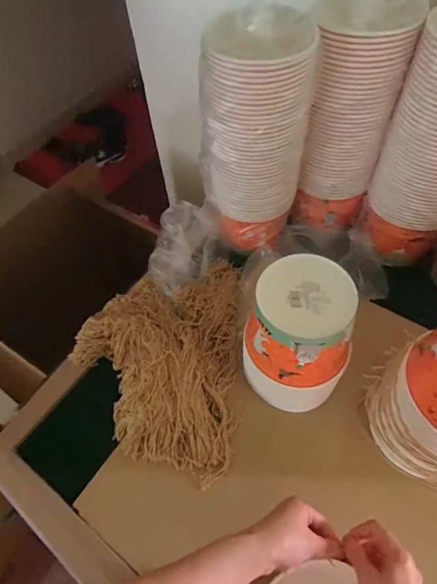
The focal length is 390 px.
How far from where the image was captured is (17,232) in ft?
3.63

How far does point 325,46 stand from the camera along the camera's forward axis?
53.3 cm

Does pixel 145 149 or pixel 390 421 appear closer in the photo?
pixel 390 421

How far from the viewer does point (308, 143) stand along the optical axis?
665 mm

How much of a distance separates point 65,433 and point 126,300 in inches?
10.73

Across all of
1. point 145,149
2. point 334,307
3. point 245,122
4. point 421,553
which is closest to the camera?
point 334,307

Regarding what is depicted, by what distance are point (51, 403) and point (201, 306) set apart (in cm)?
32.5

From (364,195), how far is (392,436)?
44.9 cm

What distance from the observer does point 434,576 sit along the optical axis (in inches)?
24.51

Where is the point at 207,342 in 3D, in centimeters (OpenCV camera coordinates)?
(-2.1, 9.2, 70.7)

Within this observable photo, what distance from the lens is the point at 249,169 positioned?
0.63m

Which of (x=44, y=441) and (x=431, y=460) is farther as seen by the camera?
(x=44, y=441)

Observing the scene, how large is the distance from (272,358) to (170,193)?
110.2 centimetres

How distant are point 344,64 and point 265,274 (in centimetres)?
32.6

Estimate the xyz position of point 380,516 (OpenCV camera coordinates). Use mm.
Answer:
(300, 415, 726)

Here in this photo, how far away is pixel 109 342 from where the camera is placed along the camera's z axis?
2.325 ft

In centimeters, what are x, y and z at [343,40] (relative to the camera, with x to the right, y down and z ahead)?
(17.5, -35.1, 53.9)

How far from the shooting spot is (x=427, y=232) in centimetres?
74.0

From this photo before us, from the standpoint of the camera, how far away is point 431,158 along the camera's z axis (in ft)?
1.95

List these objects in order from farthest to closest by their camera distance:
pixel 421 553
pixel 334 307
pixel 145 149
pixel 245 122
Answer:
pixel 145 149
pixel 421 553
pixel 245 122
pixel 334 307

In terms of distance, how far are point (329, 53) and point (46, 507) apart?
86.6cm

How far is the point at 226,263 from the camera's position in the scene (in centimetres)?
83.8

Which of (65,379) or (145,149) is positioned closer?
(65,379)
